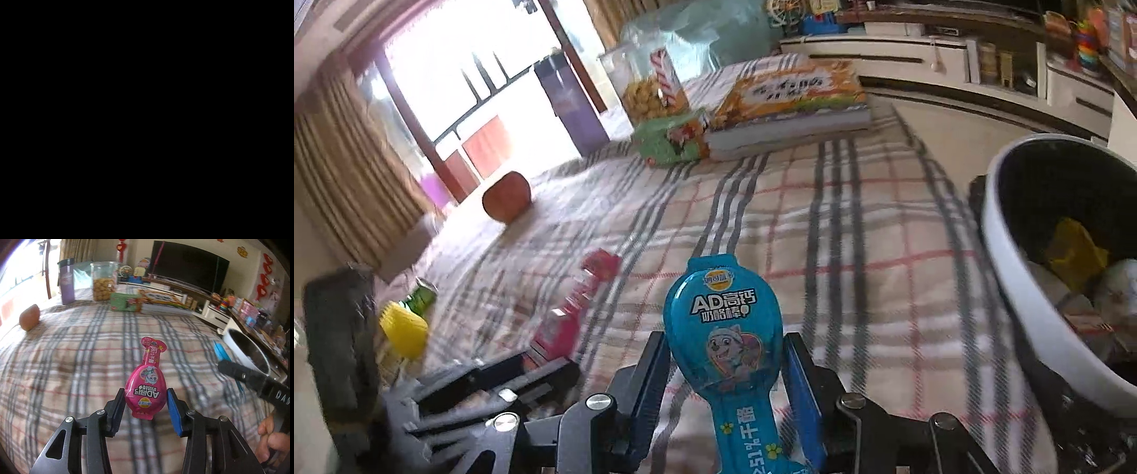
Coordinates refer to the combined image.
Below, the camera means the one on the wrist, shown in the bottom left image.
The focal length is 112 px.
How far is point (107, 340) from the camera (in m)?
0.185
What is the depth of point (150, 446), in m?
0.093
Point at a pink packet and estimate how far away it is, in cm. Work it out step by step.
Location: (146, 384)
Edge pixels: (129, 378), (164, 379)
Apparent size = sqrt((164 - 129)**2 + (379 - 378)**2) = 35 px
Physical size ~ 3.7 cm
Distance from the camera = focal length * physical size / apparent size = 112 * 3.7 / 35 = 11.8 cm
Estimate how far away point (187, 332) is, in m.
0.233
